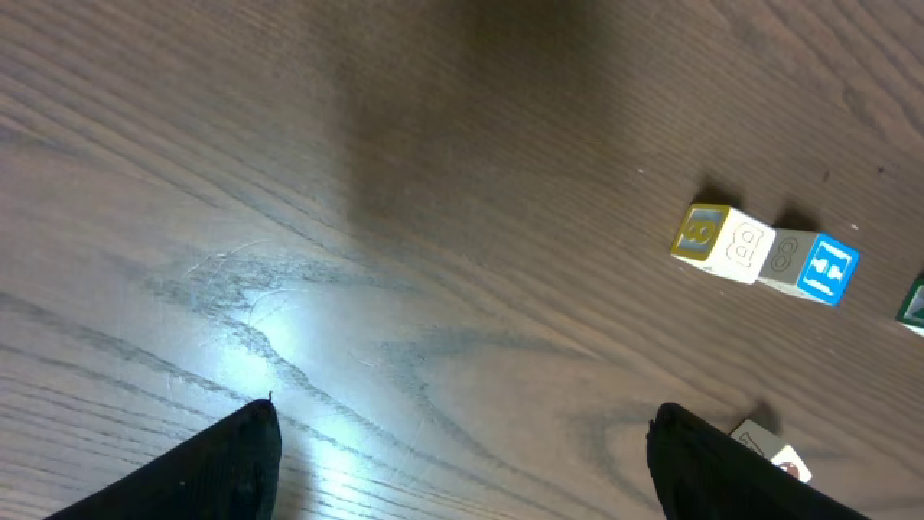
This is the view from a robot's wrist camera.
Sideways adjustment for the white block at (724,243) (inches)? Leave out the unit. Use signs: + is right. -> 4.9
Looking down the gripper's axis, how far ahead of the tips is the white block at (724,243) (inches)? Leave out the unit. -> 5.2
